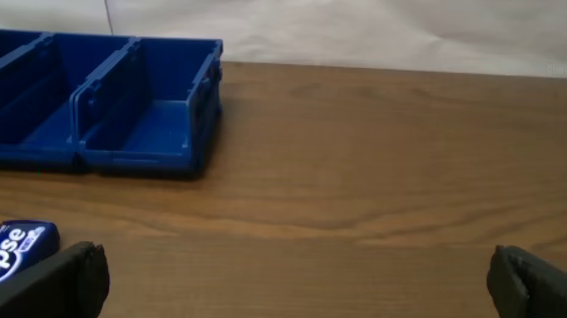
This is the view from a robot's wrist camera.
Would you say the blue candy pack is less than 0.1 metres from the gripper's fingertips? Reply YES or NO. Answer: NO
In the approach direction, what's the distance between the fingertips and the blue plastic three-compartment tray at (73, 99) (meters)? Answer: It's 0.232 metres.
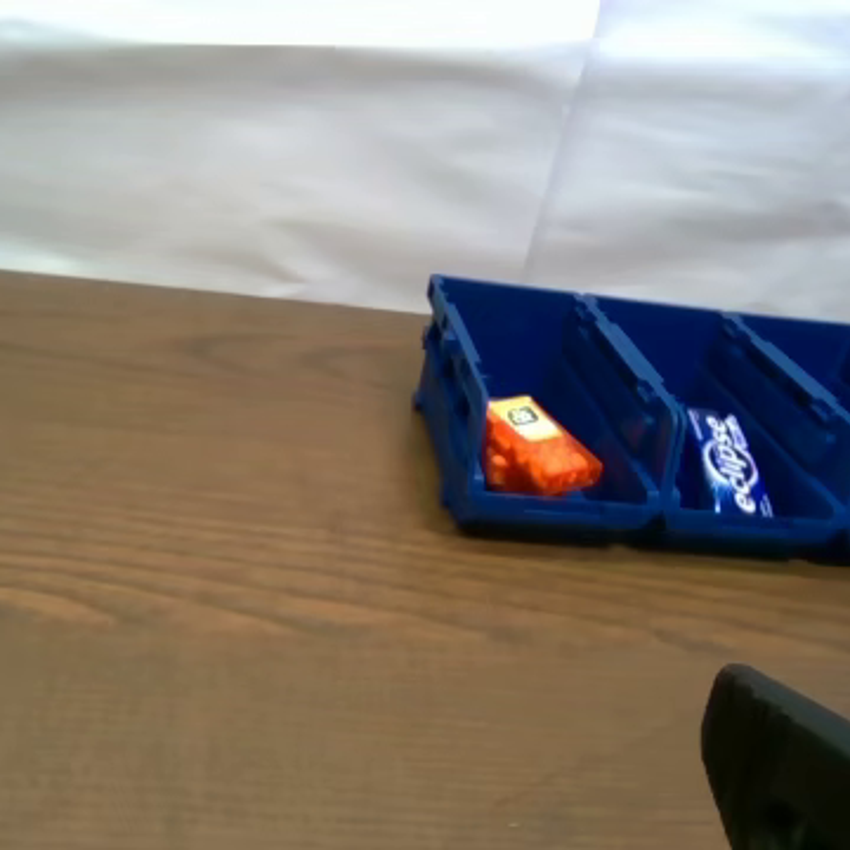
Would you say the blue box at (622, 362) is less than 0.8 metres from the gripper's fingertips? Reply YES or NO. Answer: YES
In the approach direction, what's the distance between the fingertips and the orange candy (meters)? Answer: It's 0.273 metres.
